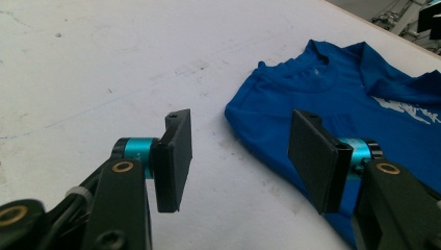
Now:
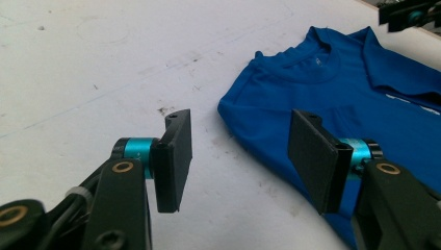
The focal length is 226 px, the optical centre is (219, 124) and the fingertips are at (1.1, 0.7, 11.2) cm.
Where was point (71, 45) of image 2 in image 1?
[86, 51]
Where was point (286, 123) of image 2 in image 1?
[287, 126]
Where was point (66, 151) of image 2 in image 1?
[84, 149]
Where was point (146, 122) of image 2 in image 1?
[157, 124]
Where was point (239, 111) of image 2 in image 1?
[244, 116]
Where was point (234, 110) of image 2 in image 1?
[239, 115]
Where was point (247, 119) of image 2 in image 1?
[251, 123]
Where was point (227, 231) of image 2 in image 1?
[233, 226]
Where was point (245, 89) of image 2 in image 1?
[249, 95]
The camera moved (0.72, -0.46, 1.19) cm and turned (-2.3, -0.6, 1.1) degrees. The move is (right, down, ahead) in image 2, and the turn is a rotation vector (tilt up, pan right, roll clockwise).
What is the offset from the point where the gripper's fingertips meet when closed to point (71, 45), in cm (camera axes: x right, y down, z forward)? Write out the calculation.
Match in image 1: (86, 51)
Lens distortion: small
With the camera's turn undone = (86, 51) rotated by (2.3, 0.6, -1.1) degrees = (86, 44)
Parallax in x = 86 - 71 = 15 px
Pixels from centre = 86 - 219 = -133 px
Depth = (focal length * move right - pixels from centre * move ahead) / parallax = (226 * 0.72 - (-133) * 1.19) / 15 = (162.72 - (-158.27)) / 15 = 320.99 / 15 = 21.4 cm
Right of the camera: about -14.2 cm
Down from the camera: about -7.6 cm
From the fingertips = (right, down, depth) - fingertips = (-14.2, -7.6, 21.4) - (1.1, 0.7, 11.2) = (-15.3, -8.3, 10.2) cm
Is that point where the fingertips would close? no
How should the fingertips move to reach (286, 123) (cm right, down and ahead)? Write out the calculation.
Match in image 1: (287, 126)
Lens distortion: small
With the camera's turn undone = (287, 126) rotated by (2.3, 0.6, -1.1) degrees = (290, 116)
Parallax in y = 116 - 123 = -7 px, too small to triangulate
Depth: about 18.9 cm
Right of the camera = (x - centre x) * depth / focal length = (286 - 219) * 18.9 / 226 = 5.6 cm
Down from the camera = (y - centre y) * depth / focal length = (123 - 124) * 18.9 / 226 = -0.1 cm
From the fingertips = (right, down, depth) - fingertips = (5.6, -0.1, 18.9) - (1.1, 0.7, 11.2) = (4.5, -0.8, 7.7) cm
Is that point where the fingertips would close? no
